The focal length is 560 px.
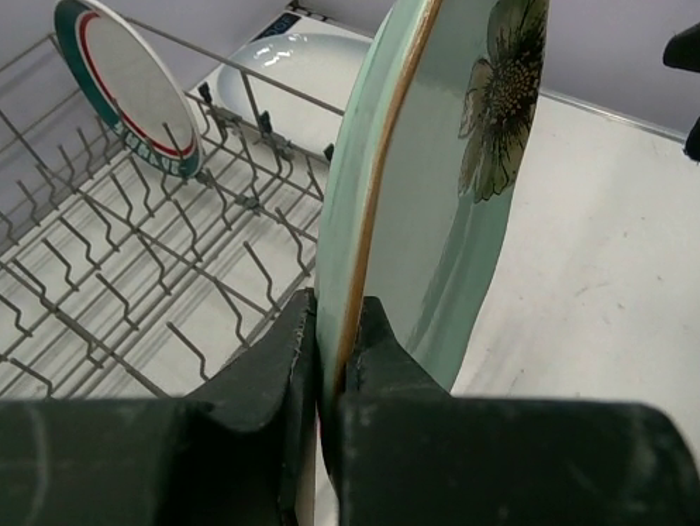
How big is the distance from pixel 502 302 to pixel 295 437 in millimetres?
478

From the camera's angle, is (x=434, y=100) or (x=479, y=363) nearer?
(x=434, y=100)

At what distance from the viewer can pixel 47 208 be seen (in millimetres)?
630

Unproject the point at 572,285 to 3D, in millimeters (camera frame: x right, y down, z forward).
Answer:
(215, 21, 528)

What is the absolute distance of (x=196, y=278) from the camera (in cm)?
55.9

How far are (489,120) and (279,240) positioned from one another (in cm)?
37.5

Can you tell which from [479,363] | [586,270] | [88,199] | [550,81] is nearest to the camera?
[479,363]

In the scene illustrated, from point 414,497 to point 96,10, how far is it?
54.8 cm

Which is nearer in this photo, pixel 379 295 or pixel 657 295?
pixel 379 295

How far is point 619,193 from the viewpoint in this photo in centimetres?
57.7

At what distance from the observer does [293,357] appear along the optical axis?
9.7 cm

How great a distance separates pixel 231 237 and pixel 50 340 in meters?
0.199

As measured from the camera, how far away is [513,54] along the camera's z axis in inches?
8.47

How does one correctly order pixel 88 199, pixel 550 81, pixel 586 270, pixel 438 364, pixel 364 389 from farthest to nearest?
pixel 550 81 → pixel 88 199 → pixel 586 270 → pixel 438 364 → pixel 364 389

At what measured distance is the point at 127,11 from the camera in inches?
24.81

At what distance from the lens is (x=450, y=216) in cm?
21.2

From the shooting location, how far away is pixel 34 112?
59.4cm

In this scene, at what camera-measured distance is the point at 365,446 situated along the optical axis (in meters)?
0.033

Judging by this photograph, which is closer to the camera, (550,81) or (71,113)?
(71,113)

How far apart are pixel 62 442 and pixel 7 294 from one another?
2.094 feet

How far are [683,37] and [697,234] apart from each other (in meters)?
0.373

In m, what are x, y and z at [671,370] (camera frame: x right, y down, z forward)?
(0.280, 0.093, 0.475)

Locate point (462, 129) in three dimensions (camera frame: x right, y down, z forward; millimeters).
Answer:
(41, -49, 200)
